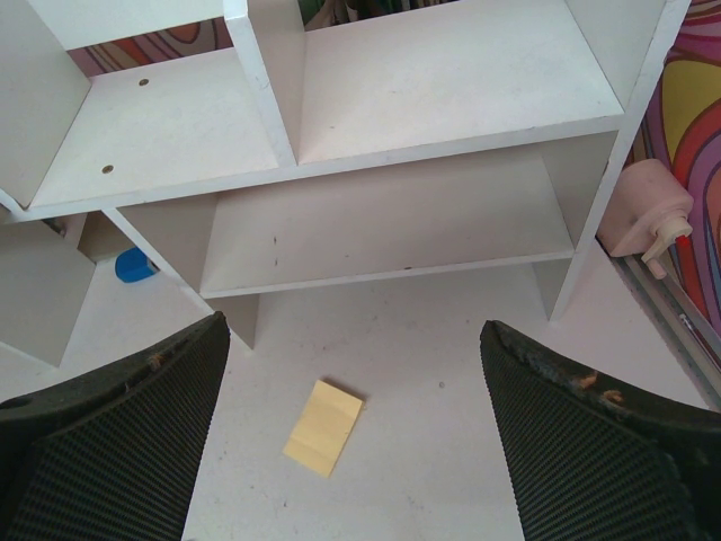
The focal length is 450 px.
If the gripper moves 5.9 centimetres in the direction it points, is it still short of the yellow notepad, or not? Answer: yep
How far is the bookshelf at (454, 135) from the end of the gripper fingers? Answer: My estimate: 15.0 centimetres.
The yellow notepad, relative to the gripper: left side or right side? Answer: I'd say left.
